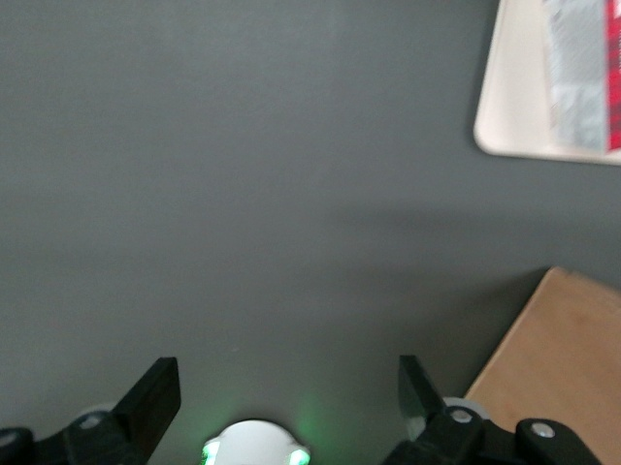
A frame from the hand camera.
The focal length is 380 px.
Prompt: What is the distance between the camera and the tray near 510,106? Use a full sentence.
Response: Seen from the camera, the tray near 510,106 lies at a depth of 47.1 cm.

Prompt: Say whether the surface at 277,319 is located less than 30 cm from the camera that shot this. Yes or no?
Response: No.

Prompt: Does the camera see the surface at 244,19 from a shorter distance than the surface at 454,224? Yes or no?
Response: Yes.

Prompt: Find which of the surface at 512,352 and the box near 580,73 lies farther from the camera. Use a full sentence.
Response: For the surface at 512,352 versus the box near 580,73, the deeper object is the surface at 512,352.

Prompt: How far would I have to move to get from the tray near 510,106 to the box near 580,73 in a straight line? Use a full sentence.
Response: Going straight from the tray near 510,106 to the box near 580,73 covers 8.4 cm.

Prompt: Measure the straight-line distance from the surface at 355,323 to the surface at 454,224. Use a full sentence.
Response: As the crow flies, the surface at 355,323 to the surface at 454,224 is 21.2 cm.

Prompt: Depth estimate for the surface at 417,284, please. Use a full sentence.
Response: The z-distance from the camera to the surface at 417,284 is 56.3 cm.

